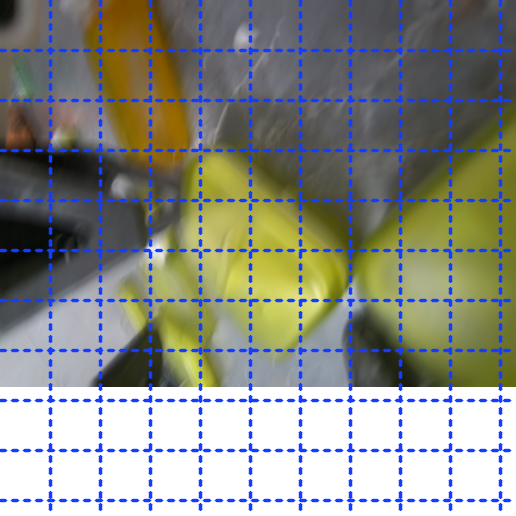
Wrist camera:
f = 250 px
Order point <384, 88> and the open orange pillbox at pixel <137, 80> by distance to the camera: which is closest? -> Point <384, 88> sits closer.
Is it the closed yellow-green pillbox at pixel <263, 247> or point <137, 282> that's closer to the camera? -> The closed yellow-green pillbox at pixel <263, 247> is closer to the camera.
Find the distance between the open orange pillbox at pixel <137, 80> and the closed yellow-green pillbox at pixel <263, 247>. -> 0.111 metres or so.
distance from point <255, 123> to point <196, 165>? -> ~0.027 metres
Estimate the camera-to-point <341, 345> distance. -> I'd estimate 0.103 metres.
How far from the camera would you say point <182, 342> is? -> Estimated at 0.235 metres.
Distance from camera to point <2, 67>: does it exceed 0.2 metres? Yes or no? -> no
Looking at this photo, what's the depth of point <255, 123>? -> It's about 0.095 metres away.
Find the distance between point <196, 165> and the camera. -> Approximately 0.094 metres.
